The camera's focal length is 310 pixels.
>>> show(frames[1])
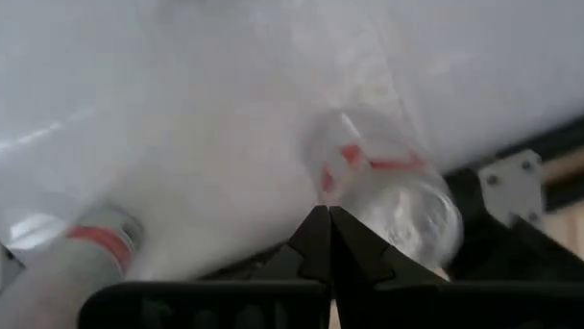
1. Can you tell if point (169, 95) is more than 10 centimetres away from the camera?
Yes.
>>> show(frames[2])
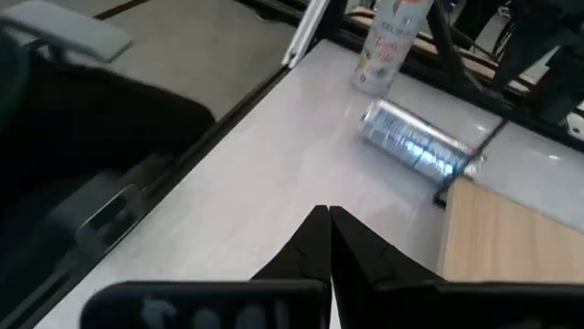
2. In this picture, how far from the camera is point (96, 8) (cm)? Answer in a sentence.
The camera is 186.2 centimetres from point (96, 8).
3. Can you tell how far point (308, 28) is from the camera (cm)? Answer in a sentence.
It's 46.3 centimetres away.
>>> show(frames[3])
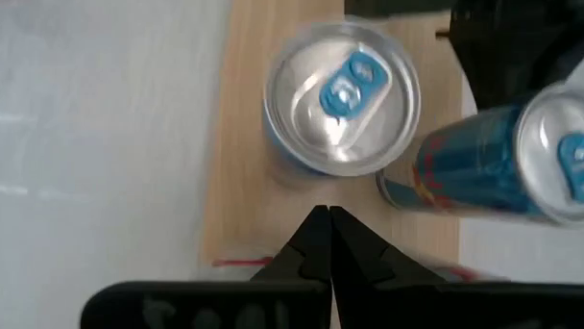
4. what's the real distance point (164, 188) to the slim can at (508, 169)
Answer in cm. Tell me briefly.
Just about 23.8 centimetres.
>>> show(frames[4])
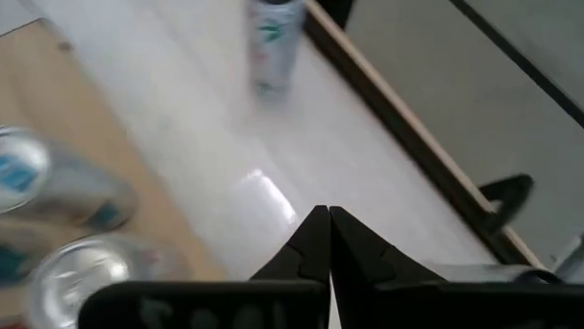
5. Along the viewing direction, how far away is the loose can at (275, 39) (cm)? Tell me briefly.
30.7 centimetres.
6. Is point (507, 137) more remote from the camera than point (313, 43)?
Yes.
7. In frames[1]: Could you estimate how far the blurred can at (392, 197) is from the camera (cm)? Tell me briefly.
Maybe 14.1 centimetres.
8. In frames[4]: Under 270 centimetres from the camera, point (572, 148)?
Yes.
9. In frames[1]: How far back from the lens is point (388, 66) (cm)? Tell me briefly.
Maybe 23.9 centimetres.
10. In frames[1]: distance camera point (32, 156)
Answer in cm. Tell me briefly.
Roughly 24.0 centimetres from the viewpoint.
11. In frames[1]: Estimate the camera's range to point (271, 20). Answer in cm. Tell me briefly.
Close to 22.1 centimetres.
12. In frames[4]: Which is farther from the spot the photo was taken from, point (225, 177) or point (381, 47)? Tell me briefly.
Point (381, 47).
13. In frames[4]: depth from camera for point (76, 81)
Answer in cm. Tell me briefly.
Roughly 34.3 centimetres.
